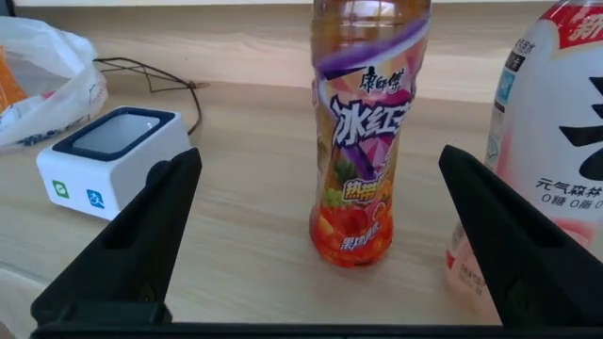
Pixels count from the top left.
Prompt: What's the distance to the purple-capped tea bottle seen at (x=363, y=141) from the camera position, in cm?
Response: 16.9cm.

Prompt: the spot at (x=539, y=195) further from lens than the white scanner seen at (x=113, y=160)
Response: No.

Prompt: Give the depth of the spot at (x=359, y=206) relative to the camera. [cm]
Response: 19.7cm.

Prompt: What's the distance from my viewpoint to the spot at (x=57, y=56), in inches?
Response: 21.1in.

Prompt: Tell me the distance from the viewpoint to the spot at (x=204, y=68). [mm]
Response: 683mm.

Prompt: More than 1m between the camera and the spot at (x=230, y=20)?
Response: No.

